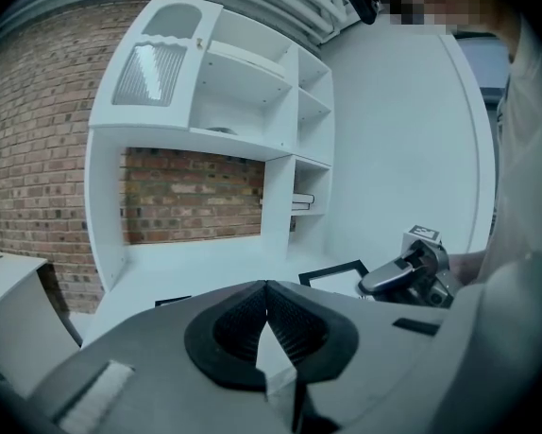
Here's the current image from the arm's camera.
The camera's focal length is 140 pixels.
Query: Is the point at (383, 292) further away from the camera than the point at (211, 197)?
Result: no
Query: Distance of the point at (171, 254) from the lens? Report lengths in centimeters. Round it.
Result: roughly 57 centimeters
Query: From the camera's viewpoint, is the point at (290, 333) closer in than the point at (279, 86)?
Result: yes
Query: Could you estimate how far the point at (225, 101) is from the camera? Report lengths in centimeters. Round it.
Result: roughly 57 centimeters
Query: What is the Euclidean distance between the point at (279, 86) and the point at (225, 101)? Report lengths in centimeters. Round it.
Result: roughly 28 centimeters
